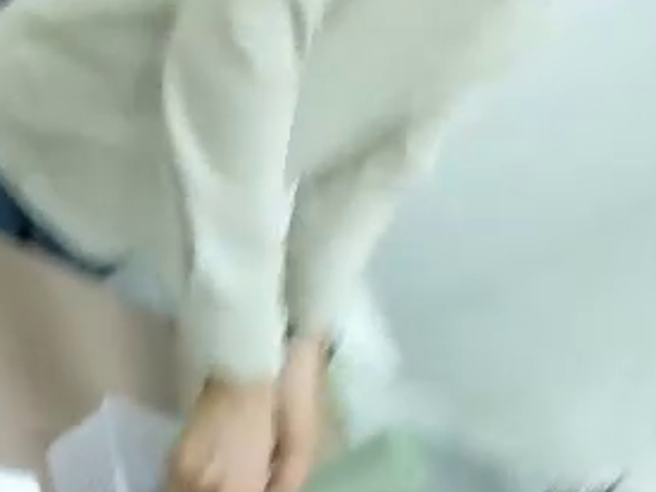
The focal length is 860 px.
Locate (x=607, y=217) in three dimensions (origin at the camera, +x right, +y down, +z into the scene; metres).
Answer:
(1.115, -0.126, 3.328)

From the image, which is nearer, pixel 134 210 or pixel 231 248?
pixel 231 248

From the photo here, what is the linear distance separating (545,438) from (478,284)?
663mm

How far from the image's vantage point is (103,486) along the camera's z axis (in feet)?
2.048

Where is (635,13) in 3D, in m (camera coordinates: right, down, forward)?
(1.011, -0.774, 2.651)

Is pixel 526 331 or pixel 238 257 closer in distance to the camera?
pixel 238 257

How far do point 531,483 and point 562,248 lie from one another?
0.909 metres

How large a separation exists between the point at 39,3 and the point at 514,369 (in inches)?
108.61

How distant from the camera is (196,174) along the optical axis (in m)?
0.631

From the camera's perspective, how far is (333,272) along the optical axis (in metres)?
0.918

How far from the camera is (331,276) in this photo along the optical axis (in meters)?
0.918

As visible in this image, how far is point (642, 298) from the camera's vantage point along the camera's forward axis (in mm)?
3097

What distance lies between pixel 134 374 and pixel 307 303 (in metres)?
0.196

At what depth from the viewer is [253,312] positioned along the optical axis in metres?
0.643

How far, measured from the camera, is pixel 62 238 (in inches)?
34.35

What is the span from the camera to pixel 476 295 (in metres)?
3.366

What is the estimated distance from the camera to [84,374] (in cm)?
77.9

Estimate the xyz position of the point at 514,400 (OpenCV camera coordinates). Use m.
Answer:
(0.718, 0.580, 3.210)

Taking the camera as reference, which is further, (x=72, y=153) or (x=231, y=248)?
(x=72, y=153)

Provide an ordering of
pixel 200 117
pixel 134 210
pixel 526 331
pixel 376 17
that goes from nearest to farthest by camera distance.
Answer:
pixel 200 117, pixel 376 17, pixel 134 210, pixel 526 331

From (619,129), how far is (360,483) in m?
2.361

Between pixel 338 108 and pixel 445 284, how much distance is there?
266.5 cm

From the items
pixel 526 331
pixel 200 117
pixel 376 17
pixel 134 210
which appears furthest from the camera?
pixel 526 331
